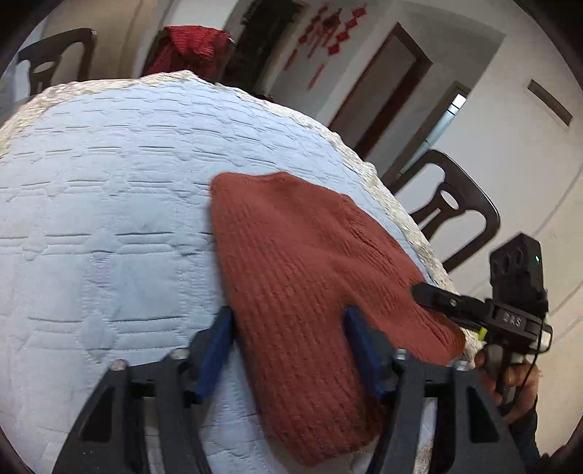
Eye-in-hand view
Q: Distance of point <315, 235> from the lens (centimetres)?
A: 16.0 centimetres.
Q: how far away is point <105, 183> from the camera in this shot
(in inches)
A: 5.2 inches.
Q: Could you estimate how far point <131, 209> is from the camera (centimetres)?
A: 13.4 centimetres.
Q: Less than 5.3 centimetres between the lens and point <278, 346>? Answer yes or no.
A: No.
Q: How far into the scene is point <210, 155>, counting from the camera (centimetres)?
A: 21.8 centimetres.
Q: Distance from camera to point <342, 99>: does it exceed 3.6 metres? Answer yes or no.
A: No.
